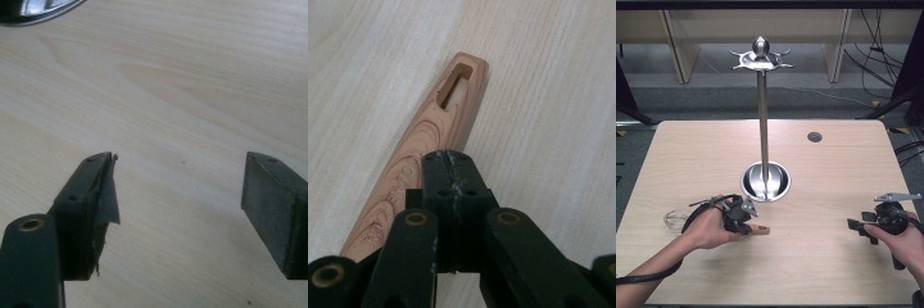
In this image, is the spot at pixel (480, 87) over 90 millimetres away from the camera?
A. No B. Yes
B. Yes
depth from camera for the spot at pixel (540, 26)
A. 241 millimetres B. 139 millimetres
B. 139 millimetres
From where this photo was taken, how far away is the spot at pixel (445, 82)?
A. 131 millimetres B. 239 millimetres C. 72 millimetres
A. 131 millimetres
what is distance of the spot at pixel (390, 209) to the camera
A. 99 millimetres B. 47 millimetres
A. 99 millimetres
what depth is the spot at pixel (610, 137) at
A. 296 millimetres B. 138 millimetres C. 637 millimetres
B. 138 millimetres
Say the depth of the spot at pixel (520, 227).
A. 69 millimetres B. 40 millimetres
A. 69 millimetres
